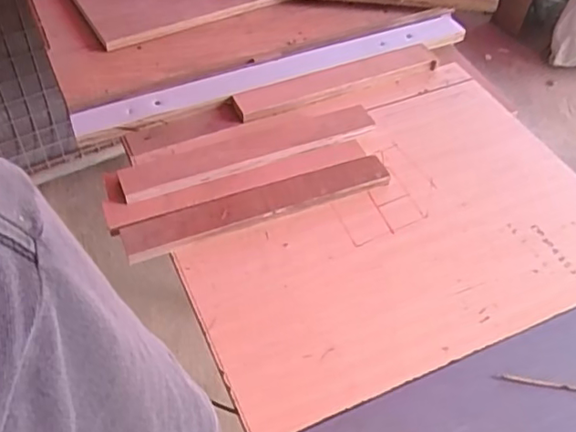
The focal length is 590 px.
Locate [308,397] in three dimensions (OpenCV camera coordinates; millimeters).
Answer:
(20, 187, 610)

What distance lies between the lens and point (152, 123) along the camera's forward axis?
2.725ft

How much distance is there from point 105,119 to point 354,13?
0.463 metres

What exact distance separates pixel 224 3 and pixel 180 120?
271mm

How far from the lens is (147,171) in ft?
2.450

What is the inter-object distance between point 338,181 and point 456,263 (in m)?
0.177

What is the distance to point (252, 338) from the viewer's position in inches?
25.50

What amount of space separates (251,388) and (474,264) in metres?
0.304

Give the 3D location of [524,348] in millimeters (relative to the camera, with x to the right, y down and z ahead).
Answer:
(254, 143, 654)

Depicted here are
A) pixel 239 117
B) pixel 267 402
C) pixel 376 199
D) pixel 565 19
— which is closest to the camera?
pixel 267 402

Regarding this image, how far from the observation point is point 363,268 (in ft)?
2.331

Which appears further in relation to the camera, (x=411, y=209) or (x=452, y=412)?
(x=411, y=209)

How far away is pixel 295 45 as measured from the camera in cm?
95.9

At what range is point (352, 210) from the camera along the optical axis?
76.4 centimetres

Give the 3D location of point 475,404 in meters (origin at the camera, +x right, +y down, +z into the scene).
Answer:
(0.190, 0.192, 0.617)

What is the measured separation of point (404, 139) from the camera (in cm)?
83.5

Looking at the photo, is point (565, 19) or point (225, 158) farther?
point (565, 19)

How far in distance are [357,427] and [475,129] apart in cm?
46.3

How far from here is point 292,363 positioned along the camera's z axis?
0.632 meters

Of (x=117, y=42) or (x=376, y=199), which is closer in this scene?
(x=376, y=199)

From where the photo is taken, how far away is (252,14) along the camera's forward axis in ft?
3.250

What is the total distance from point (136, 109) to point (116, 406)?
672 mm

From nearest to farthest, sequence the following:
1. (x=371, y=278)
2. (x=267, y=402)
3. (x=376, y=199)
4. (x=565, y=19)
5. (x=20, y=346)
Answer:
1. (x=20, y=346)
2. (x=267, y=402)
3. (x=371, y=278)
4. (x=376, y=199)
5. (x=565, y=19)
